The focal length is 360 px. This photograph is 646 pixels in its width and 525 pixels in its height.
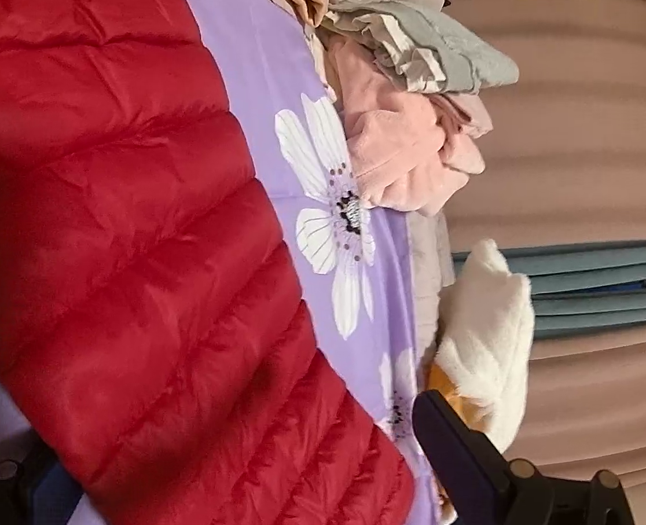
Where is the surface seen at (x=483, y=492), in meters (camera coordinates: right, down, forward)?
(0.040, 0.052, 0.065)

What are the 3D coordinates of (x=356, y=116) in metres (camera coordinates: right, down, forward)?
(0.039, -0.155, 0.355)

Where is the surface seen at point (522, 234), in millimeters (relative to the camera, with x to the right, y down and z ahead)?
(724, -115, 1142)

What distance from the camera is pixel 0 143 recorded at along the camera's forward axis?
0.177ft

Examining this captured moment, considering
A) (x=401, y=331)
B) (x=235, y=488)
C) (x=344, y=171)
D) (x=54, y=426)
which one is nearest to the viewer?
(x=54, y=426)

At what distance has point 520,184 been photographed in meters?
1.111

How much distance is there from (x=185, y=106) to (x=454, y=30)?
398 mm

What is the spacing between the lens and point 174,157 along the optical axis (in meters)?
0.107

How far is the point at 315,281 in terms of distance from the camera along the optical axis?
264 mm

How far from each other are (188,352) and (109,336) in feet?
0.100

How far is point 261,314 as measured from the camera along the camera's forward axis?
0.140 meters

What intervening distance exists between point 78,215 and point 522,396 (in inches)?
28.51

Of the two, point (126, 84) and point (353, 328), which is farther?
point (353, 328)

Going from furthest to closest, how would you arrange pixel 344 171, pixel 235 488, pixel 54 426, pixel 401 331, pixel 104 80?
1. pixel 401 331
2. pixel 344 171
3. pixel 235 488
4. pixel 104 80
5. pixel 54 426

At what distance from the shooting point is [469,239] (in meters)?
1.219

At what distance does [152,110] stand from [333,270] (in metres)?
0.219

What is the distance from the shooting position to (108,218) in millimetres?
82

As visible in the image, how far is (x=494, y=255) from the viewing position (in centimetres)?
50.9

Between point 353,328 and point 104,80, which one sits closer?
point 104,80

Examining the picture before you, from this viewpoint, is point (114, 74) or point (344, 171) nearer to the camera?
point (114, 74)

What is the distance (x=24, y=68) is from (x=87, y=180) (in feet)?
0.126

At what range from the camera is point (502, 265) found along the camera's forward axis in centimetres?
50.7

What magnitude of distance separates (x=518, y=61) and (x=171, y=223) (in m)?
1.371
